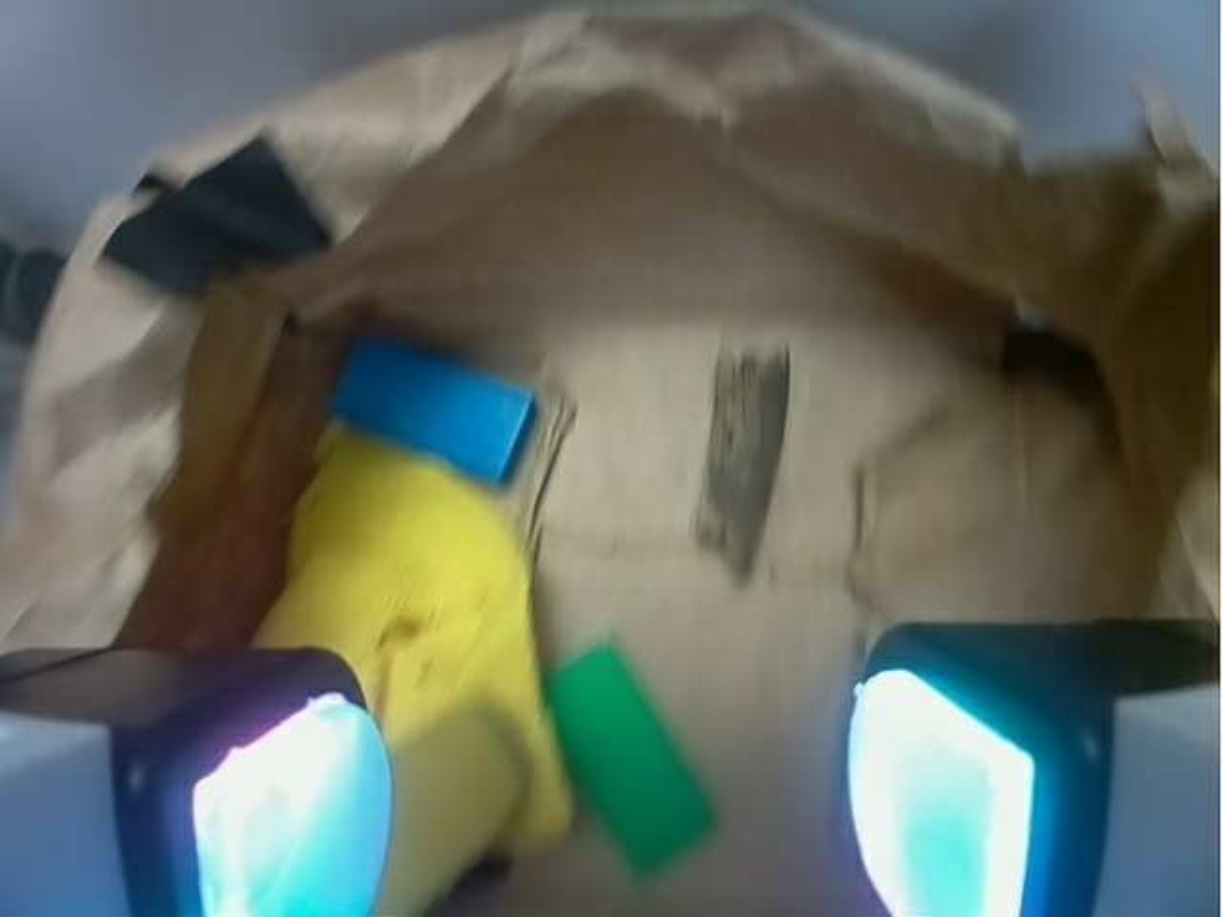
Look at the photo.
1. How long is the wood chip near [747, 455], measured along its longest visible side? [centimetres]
approximately 6.7cm
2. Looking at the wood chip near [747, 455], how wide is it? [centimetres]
approximately 2.2cm
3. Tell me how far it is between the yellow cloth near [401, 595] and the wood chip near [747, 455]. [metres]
approximately 0.112m
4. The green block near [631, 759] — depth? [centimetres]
approximately 17.8cm
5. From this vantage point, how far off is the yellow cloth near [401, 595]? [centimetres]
approximately 18.6cm
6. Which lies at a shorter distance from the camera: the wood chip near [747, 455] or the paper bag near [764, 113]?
the paper bag
